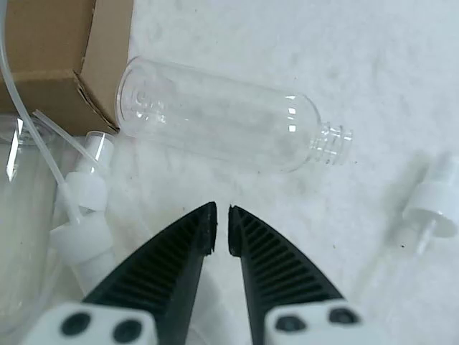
Which one is farther, camera-wise: the cardboard box or the bottle at <171, 104>? Reply in plain English.
Answer: The bottle is the farther one.
Could you tell me how long the bottle at <171, 104> is in the real world? Reply in plain English.
Answer: Maybe 5.3 in.
